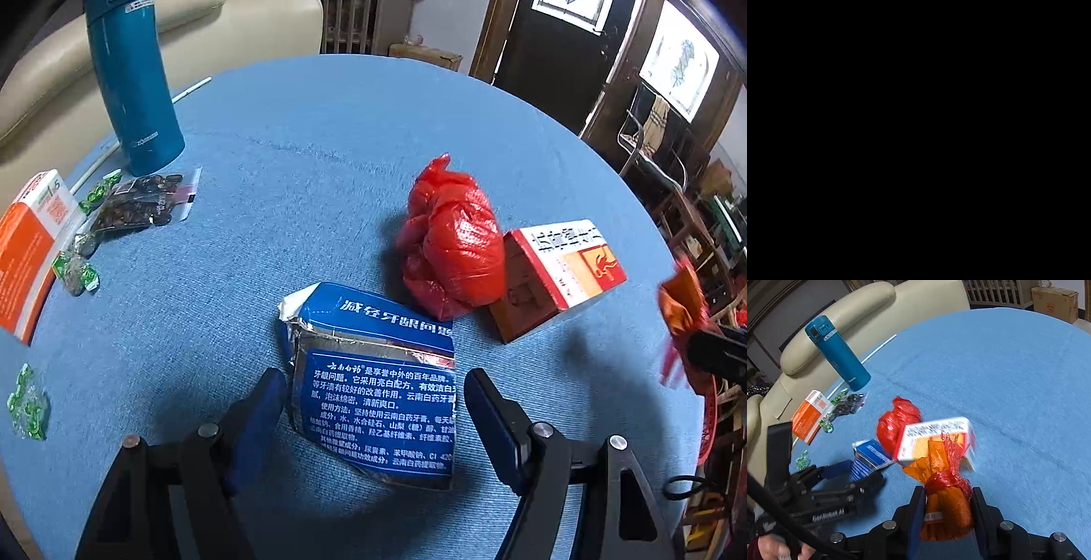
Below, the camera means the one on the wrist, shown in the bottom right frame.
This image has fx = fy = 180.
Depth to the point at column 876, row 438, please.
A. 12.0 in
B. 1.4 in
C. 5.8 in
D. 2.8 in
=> A
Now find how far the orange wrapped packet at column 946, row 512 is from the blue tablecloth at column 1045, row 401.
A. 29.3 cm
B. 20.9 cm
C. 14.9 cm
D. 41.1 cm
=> B
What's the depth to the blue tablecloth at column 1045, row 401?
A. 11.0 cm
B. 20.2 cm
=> B
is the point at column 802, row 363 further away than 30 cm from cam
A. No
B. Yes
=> B
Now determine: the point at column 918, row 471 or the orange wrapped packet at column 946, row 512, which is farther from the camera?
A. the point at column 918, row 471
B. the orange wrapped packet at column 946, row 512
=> A
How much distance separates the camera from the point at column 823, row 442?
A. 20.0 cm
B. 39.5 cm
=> B
